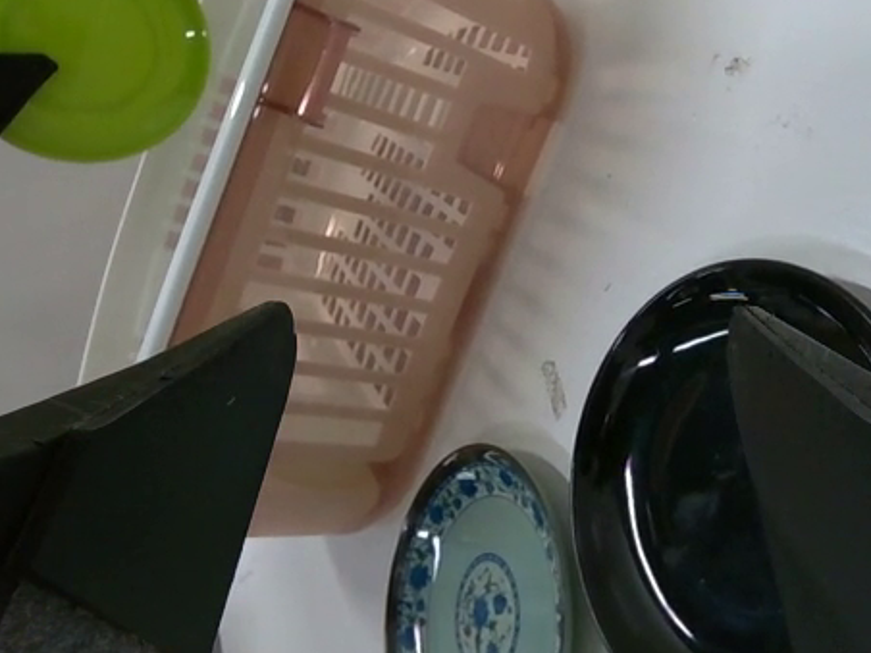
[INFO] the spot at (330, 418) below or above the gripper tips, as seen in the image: below
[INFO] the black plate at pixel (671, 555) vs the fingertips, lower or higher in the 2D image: lower
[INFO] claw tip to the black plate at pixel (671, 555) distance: 6.4 in
